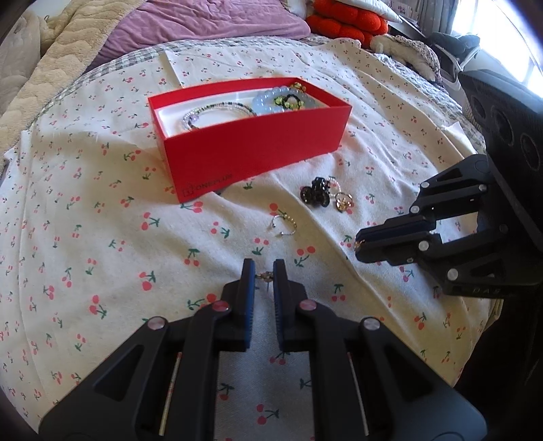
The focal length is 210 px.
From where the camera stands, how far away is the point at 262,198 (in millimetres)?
166

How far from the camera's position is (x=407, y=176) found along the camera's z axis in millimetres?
209

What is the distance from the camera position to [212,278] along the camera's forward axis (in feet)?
0.41

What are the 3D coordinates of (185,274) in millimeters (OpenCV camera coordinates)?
(-49, 39, 124)

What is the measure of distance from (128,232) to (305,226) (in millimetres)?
136

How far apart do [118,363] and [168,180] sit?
0.488ft

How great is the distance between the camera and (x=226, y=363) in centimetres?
9.5

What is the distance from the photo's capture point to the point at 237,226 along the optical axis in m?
0.15

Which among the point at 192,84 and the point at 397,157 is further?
the point at 192,84

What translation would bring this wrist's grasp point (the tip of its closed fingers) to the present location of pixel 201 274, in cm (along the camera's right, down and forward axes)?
(-3.9, 0.4, -0.4)

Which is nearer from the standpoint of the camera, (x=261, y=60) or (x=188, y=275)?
(x=188, y=275)

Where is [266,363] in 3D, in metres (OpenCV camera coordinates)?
(0.002, 0.086, 0.098)

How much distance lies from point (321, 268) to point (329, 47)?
627mm

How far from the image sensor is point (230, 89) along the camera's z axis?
0.19 metres

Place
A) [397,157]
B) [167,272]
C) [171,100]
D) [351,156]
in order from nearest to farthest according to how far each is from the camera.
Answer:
[167,272] < [171,100] < [351,156] < [397,157]

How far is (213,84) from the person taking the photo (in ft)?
0.58

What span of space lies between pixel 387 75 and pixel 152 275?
2.102 ft

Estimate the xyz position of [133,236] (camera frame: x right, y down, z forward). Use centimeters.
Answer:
(-9.4, 1.7, 13.2)

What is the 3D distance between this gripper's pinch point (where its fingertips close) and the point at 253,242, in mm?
23

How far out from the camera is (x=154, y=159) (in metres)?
0.17

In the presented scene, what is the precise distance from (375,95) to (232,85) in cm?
33.9

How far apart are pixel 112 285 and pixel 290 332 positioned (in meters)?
0.12

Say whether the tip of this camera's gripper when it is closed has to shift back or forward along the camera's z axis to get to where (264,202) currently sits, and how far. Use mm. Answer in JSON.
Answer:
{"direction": "forward", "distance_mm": 35}

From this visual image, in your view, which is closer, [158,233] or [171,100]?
[158,233]

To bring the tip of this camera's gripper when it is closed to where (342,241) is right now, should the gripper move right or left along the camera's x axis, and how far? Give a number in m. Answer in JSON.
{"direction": "right", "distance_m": 0.063}

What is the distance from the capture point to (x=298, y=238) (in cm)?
15.3

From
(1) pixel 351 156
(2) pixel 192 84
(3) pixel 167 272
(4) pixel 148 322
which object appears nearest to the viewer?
(4) pixel 148 322
